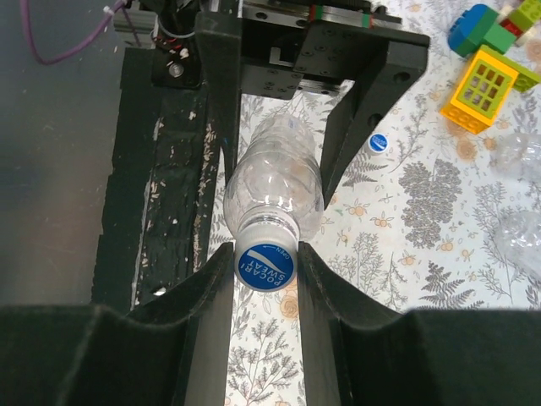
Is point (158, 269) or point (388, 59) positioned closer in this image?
point (388, 59)

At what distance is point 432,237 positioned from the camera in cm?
45.1

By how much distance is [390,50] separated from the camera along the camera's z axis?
0.519ft

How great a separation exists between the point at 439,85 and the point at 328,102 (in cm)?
17.1

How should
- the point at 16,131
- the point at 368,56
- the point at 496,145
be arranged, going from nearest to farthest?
the point at 368,56
the point at 16,131
the point at 496,145

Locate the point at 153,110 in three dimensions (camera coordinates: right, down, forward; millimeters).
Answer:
(-164, -134, 461)

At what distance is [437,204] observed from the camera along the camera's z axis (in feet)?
1.505

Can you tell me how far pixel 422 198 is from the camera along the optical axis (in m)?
0.459

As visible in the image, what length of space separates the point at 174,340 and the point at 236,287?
390 millimetres

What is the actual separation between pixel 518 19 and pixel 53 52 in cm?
66.3

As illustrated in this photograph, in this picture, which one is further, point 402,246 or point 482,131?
point 482,131

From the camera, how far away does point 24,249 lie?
1.395 ft

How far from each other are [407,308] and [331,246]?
12.7 cm

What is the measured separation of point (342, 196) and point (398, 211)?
0.080 meters

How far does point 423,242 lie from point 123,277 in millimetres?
400

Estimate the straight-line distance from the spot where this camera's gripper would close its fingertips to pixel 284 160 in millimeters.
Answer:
69

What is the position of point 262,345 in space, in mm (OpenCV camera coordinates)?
(-11, 176, 420)

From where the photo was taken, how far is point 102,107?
45.7 cm

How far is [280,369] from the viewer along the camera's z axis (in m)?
0.417

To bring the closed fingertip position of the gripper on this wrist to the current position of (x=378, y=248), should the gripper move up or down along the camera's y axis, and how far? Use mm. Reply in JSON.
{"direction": "down", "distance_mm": 37}

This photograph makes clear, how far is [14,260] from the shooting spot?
1.386 ft

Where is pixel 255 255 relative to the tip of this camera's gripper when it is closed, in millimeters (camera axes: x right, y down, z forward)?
(-5, 1, -10)

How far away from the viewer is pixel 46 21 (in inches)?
18.56

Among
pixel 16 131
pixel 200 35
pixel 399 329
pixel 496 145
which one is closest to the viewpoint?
pixel 399 329

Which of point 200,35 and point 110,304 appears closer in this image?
point 200,35

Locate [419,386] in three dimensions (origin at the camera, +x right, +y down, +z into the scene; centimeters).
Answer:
(1.5, 1.8, 3.3)

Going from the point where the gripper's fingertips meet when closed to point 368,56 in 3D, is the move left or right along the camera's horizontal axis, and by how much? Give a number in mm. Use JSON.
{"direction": "right", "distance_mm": 53}
